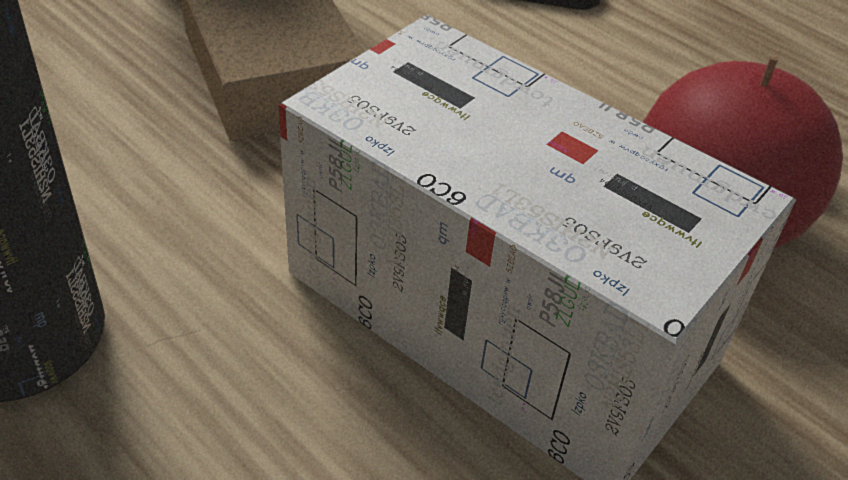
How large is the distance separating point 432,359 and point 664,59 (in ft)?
0.682

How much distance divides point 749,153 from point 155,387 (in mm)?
196

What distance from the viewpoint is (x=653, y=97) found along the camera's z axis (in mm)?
403

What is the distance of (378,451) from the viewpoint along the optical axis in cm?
27.3

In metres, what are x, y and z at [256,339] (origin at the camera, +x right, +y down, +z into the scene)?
(-0.053, 0.032, 0.299)

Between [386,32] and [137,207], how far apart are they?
0.484ft

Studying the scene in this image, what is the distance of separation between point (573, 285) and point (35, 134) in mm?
136

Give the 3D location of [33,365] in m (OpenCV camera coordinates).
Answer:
(-0.110, 0.035, 0.267)

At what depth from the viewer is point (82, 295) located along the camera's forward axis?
27.2 centimetres

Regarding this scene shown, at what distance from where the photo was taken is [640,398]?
0.234 m

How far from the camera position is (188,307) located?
12.07 inches

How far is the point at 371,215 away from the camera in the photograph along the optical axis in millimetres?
268

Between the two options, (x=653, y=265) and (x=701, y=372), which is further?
(x=701, y=372)

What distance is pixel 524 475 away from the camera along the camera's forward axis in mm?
270

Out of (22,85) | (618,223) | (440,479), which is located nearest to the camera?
(22,85)

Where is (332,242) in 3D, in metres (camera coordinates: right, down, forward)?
(-0.028, 0.001, 0.290)

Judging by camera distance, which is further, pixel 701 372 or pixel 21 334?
pixel 701 372

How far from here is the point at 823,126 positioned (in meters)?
0.301

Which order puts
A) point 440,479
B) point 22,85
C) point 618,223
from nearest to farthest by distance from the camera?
point 22,85 < point 618,223 < point 440,479

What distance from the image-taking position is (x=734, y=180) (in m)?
0.256

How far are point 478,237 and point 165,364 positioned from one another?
112 millimetres

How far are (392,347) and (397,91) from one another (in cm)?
8.1

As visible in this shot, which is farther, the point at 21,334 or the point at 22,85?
the point at 21,334
